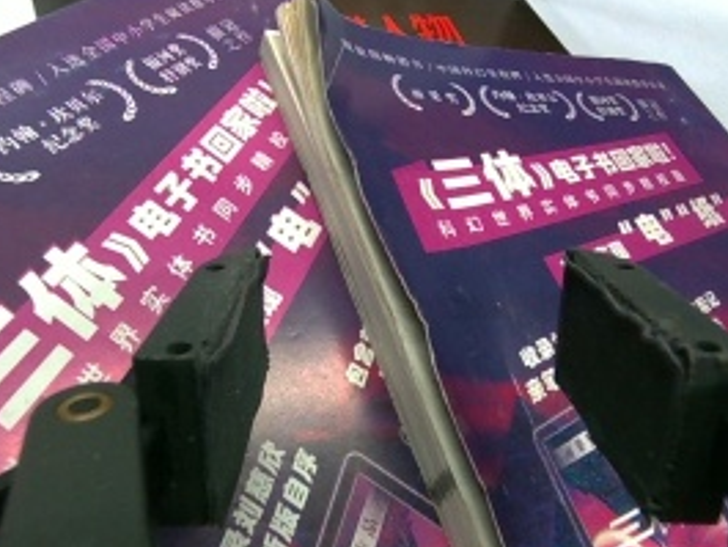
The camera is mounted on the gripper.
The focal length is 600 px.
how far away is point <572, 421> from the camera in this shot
5.0 inches

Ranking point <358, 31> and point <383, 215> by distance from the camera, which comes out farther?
point <358, 31>

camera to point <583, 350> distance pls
3.6 inches

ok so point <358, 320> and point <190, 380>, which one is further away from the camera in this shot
point <358, 320>

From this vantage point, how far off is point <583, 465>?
4.8 inches

